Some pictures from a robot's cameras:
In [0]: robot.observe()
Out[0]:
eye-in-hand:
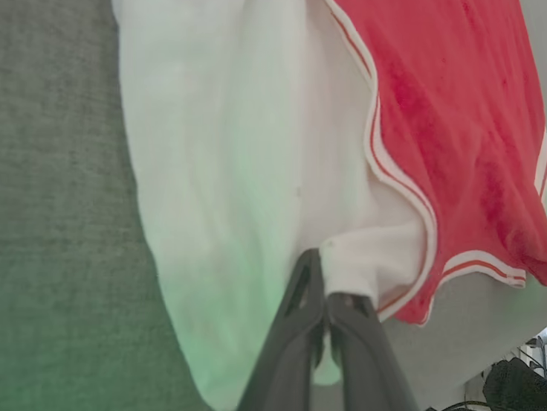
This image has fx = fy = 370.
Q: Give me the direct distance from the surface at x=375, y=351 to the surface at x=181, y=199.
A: 2.4 inches
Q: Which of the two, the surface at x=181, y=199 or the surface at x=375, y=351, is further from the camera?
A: The surface at x=181, y=199
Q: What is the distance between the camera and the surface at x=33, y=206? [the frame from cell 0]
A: 3.6 inches
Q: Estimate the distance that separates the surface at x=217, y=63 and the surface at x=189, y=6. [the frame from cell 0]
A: 0.6 inches
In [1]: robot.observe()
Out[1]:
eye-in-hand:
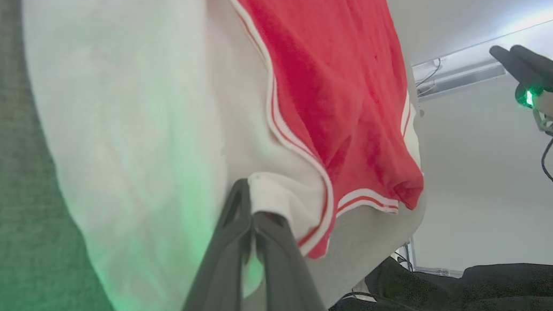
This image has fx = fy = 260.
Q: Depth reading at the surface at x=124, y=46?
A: 3.2 inches
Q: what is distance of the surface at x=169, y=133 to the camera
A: 3.4 inches
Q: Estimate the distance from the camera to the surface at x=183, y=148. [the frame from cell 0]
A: 3.9 inches
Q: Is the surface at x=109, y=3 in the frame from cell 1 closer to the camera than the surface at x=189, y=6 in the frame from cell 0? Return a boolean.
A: True
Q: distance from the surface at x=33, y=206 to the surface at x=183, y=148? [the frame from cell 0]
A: 1.4 inches
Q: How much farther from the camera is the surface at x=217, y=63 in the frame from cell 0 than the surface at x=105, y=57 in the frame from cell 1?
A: 1.0 inches
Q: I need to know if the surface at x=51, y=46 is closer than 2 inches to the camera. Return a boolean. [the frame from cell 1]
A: False
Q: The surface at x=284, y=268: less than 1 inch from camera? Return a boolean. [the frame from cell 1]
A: False
